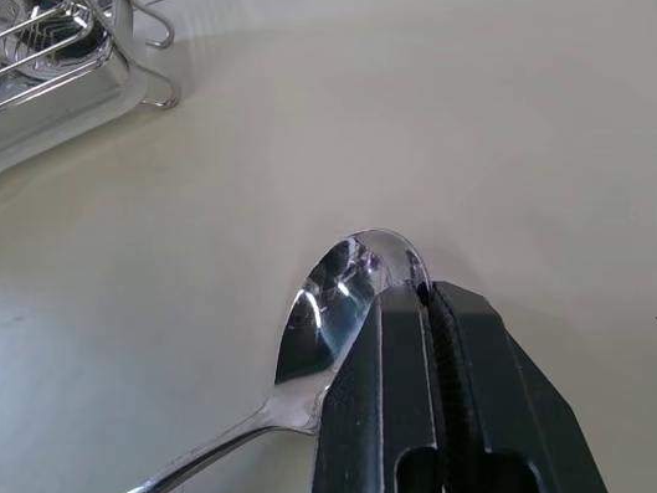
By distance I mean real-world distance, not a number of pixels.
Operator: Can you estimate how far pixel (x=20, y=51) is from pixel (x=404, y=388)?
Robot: 20.4 cm
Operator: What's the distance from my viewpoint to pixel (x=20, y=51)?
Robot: 19.3 cm
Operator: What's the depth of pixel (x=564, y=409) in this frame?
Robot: 6.1 cm
